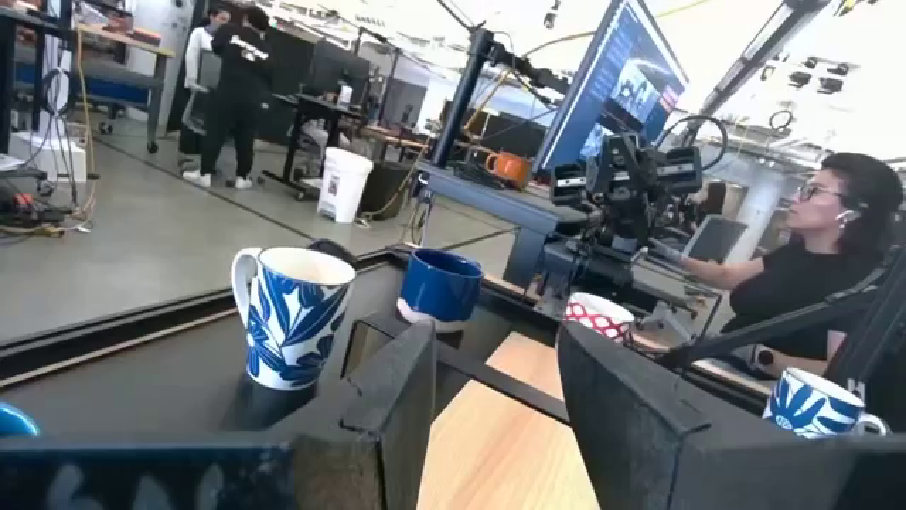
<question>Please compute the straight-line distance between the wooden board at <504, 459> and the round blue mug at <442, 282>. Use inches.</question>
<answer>11.2 inches</answer>
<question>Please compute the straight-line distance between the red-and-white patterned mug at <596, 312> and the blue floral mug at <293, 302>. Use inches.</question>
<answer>14.1 inches</answer>
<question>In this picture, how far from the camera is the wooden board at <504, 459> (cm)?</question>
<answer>32.9 centimetres</answer>
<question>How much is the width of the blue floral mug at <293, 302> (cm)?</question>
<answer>8.5 centimetres</answer>
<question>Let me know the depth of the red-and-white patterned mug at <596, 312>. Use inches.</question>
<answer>21.9 inches</answer>
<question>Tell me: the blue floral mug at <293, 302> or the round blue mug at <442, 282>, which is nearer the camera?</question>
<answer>the blue floral mug</answer>
